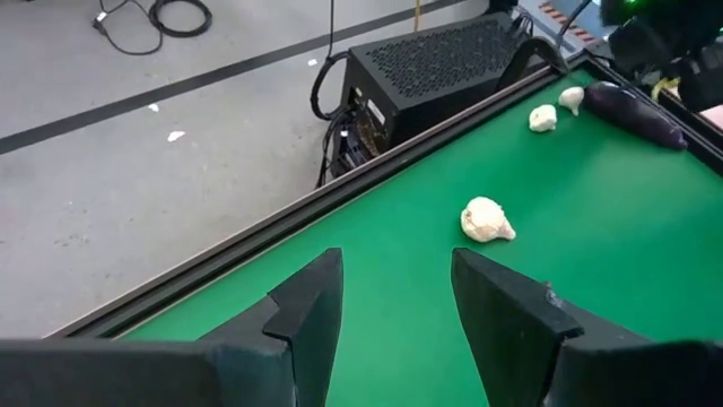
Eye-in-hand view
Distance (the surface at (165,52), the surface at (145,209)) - 82.2 centimeters
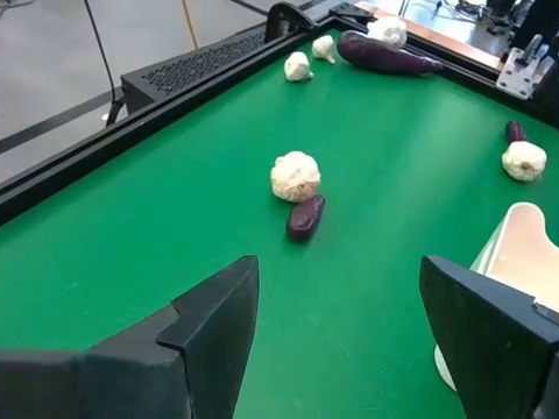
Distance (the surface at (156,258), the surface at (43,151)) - 151.9 centimeters
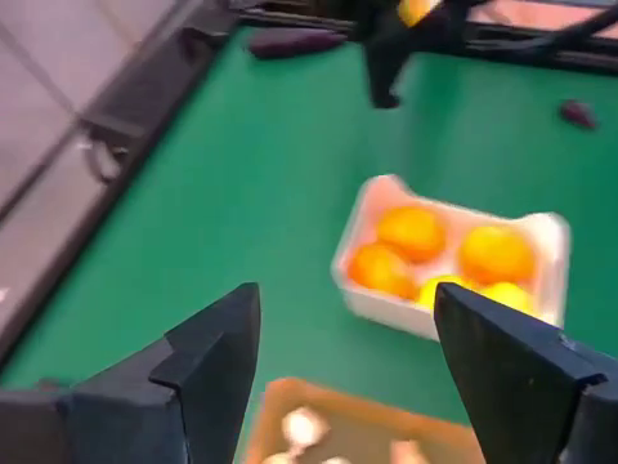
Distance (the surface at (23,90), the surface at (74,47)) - 38.6 centimeters
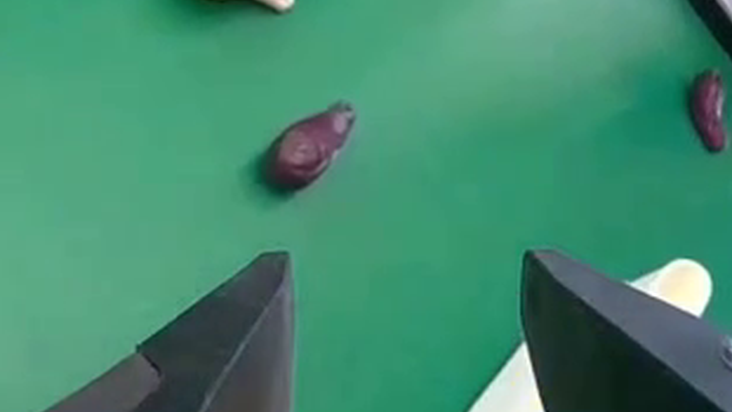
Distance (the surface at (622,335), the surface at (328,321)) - 24.1 centimeters
